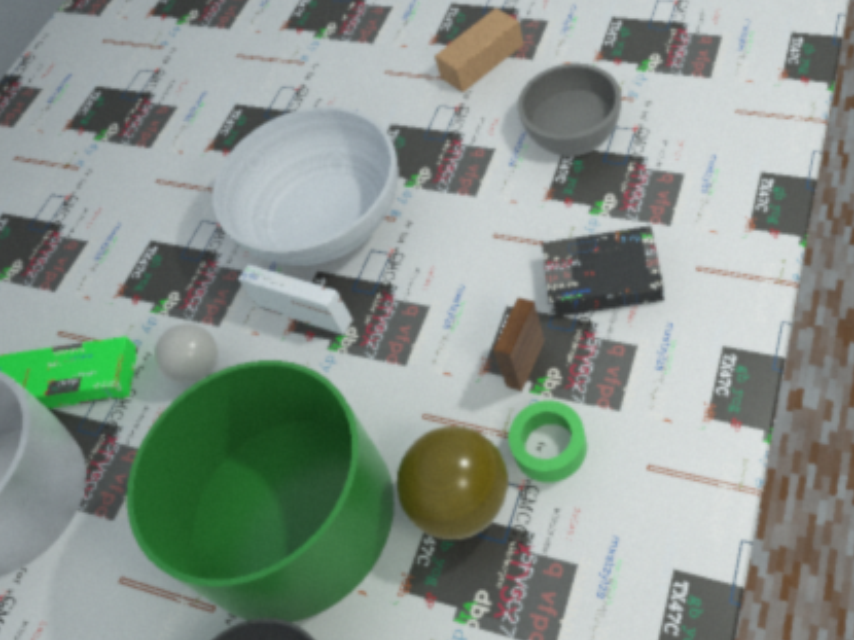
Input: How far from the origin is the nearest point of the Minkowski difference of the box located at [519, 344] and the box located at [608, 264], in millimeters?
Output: 19 millimeters.
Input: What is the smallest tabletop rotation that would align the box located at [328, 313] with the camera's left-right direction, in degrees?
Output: 27 degrees.
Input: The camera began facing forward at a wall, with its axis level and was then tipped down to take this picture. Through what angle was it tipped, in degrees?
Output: 55 degrees.
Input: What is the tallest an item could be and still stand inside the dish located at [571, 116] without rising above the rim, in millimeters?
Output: 22 millimeters.
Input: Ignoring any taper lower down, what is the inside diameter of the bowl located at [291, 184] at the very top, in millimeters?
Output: 133 millimeters.
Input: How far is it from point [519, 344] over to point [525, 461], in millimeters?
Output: 74 millimeters.
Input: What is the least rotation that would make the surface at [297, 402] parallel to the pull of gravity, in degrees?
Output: 1 degree.
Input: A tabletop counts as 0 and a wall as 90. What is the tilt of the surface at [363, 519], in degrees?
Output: 89 degrees.
